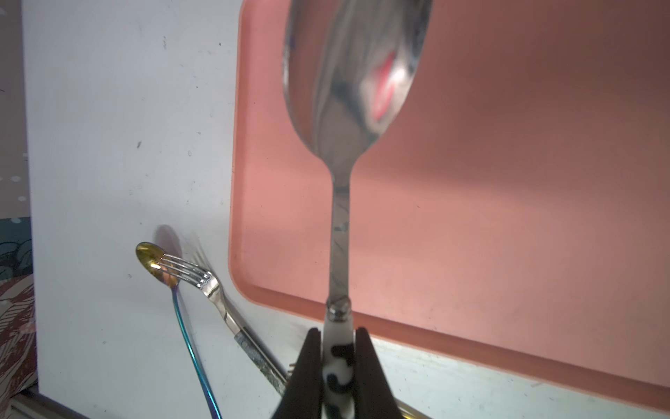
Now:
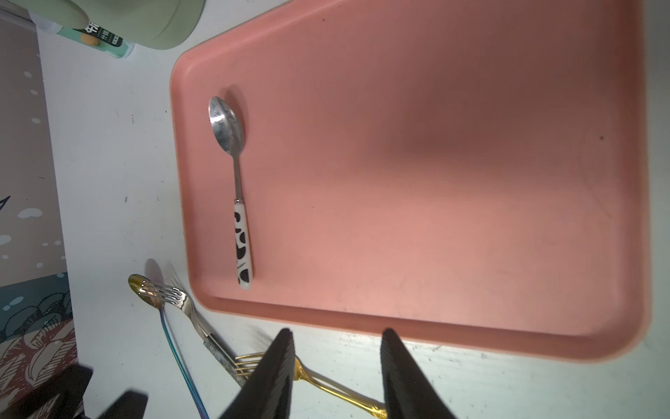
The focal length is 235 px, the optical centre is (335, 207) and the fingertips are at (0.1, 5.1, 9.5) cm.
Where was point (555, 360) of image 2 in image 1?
out of view
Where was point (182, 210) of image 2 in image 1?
[233, 175]
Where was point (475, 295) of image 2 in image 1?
[599, 338]
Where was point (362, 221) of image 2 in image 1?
[478, 235]
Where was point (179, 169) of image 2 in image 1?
[236, 123]
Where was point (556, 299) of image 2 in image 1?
out of view
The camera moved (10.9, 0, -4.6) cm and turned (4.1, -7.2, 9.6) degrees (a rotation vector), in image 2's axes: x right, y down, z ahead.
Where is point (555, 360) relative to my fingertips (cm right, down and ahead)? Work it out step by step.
Match in image 1: out of view, so can't triangulate
Depth ≈ 15.4 cm
Right of the camera ≈ 14.4 cm
Down from the camera ≈ 9.4 cm
From the fingertips = (right, down, depth) - fingertips = (14.4, 9.4, 15.4) - (0.1, 5.1, 9.5) = (14.3, 4.3, 5.9) cm
Would closing now pinch that exact spot? no
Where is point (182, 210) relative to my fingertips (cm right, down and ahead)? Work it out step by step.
Match in image 1: (233, 175)
Lens distortion: small
Without the rotation = (233, 175) rotated by (-4.1, 7.2, -9.6) degrees = (264, 207)
Disparity in x = 264 - 182 = 82 px
Pixels from centre = 264 - 335 = -71 px
Depth = (focal length · move right - pixels from centre · move ahead) / disparity = (235 · 10.9 - (-71) · (-4.6)) / 82 = (2561.5 - 326.6) / 82 = 2234.9 / 82 = 27.3 cm
Right of the camera = (x - centre x) · depth / focal length = (182 - 335) · 27.3 / 235 = -17.8 cm
Down from the camera = (y - centre y) · depth / focal length = (210 - 207) · 27.3 / 235 = 0.3 cm
From the fingertips = (right, down, depth) - fingertips = (-17.8, 0.3, 27.3) - (0.1, 5.1, 9.5) = (-17.9, -4.8, 17.8) cm
Would closing now pinch that exact spot? no
